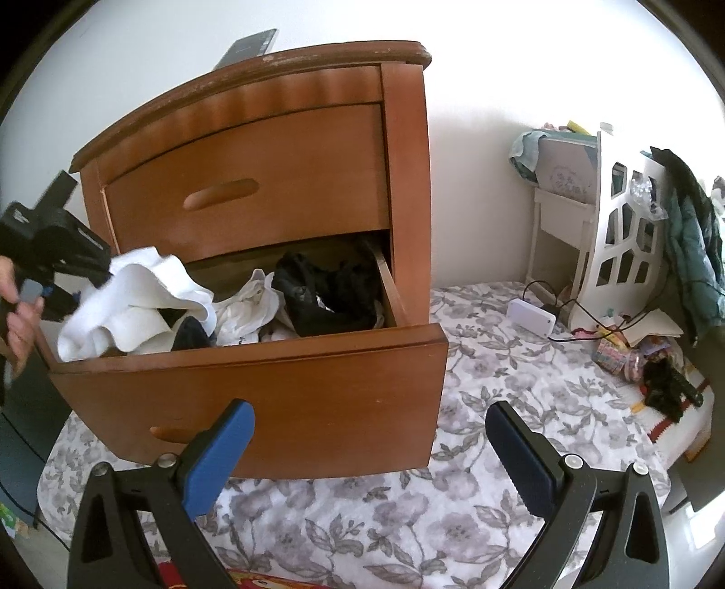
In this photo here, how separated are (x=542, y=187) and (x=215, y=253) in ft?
2.50

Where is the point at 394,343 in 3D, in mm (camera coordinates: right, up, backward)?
(15, -13, -146)

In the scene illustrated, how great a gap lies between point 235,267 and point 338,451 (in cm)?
35.0

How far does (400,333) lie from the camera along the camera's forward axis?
150 millimetres

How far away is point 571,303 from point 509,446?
672 millimetres

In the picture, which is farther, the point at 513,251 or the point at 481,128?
the point at 513,251

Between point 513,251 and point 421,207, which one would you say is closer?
point 421,207

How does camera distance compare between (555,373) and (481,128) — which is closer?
(555,373)

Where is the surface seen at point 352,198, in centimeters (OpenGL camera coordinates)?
(-1.5, 13.2, -28.5)

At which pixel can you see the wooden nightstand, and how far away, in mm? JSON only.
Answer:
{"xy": [290, 167], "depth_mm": 259}

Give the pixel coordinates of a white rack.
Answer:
[625,235]

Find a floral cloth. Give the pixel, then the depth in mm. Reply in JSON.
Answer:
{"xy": [464, 389], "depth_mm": 441}

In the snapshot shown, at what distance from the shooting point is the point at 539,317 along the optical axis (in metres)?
0.52

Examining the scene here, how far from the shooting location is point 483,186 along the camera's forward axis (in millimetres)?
625

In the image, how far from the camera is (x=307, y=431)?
0.18 metres

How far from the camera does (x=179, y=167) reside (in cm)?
23.5

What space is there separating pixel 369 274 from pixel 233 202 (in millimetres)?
181

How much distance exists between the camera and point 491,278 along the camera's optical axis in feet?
2.52

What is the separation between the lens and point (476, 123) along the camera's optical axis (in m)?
0.53

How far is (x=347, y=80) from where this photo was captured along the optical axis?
207 millimetres
